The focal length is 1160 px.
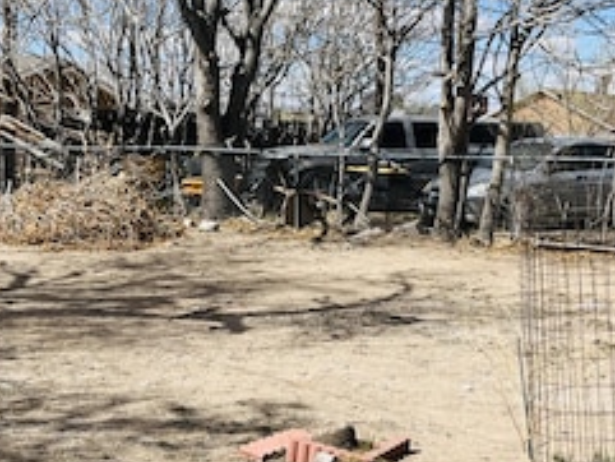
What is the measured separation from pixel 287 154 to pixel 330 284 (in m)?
6.51

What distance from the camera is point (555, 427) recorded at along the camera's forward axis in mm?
6649

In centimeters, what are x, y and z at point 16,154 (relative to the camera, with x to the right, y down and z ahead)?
(-549, -145, 2177)

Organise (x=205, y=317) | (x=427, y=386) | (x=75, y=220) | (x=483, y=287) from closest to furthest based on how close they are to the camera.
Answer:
(x=427, y=386)
(x=205, y=317)
(x=483, y=287)
(x=75, y=220)

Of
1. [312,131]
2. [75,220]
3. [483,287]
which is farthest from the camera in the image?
[312,131]

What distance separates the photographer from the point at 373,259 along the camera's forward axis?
15.4 m

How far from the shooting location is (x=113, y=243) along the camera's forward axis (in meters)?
16.6

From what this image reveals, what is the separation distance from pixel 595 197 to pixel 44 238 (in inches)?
329

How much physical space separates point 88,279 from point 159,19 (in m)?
10.0

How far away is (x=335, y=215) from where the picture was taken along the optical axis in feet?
60.4

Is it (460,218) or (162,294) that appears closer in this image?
(162,294)

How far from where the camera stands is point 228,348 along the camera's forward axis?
9.01 m

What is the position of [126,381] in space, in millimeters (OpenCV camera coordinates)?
(-1206, 1001, 7683)

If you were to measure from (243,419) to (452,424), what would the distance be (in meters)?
1.23

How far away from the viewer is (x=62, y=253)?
51.8 feet

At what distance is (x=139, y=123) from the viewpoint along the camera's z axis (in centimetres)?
2300

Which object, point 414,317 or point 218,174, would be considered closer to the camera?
point 414,317

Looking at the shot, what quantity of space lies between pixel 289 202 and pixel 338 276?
16.0 feet

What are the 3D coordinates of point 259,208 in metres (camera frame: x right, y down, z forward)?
(-0.80, -0.38, 19.11)

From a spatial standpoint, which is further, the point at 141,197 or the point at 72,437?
the point at 141,197

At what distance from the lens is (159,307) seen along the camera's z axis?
1108 centimetres

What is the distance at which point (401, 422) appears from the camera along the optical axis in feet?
22.5

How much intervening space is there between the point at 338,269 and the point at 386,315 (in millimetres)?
3464
